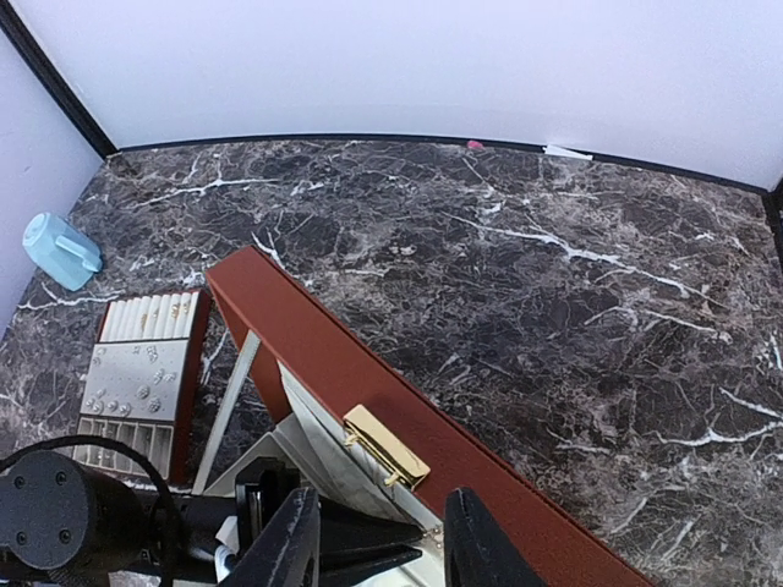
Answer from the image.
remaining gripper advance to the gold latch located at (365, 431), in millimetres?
~41 millimetres

